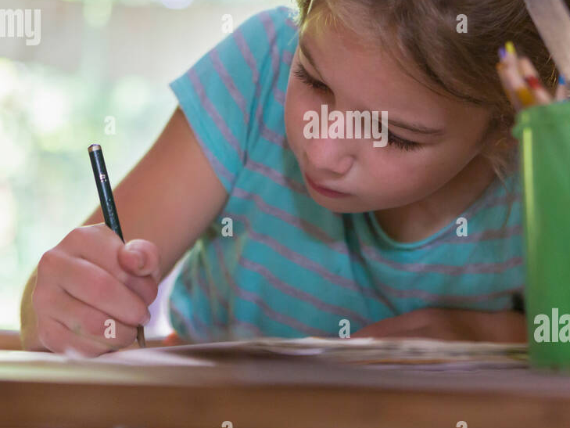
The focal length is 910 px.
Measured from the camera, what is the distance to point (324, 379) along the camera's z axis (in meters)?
0.35

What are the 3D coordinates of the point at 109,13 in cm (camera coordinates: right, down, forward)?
(-65, -75, 341)

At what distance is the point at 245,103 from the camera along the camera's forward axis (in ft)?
3.40

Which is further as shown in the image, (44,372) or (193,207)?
(193,207)

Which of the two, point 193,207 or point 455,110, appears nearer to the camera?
point 455,110

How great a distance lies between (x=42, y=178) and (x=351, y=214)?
7.48 metres

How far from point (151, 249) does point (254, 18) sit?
56cm

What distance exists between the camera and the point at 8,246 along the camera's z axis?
8.13 metres

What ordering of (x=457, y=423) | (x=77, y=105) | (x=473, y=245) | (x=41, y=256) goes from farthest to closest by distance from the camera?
(x=77, y=105) > (x=473, y=245) > (x=41, y=256) > (x=457, y=423)

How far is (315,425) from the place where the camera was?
0.32 m

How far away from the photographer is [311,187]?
33.9 inches

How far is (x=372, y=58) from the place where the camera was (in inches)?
30.3

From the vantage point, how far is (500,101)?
2.78ft

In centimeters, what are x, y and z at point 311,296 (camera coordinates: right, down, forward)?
(3, 9, 102)

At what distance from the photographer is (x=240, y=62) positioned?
1.06 meters

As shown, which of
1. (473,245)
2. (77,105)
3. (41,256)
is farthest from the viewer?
(77,105)

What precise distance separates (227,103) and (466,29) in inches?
12.8

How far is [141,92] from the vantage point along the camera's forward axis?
8.00 m

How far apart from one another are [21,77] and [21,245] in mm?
1476

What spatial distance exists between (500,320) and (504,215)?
159 millimetres

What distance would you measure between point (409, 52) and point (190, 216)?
13.3 inches

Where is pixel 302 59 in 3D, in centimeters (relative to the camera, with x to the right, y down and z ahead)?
(2, -14, 82)

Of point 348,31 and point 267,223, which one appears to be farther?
point 267,223
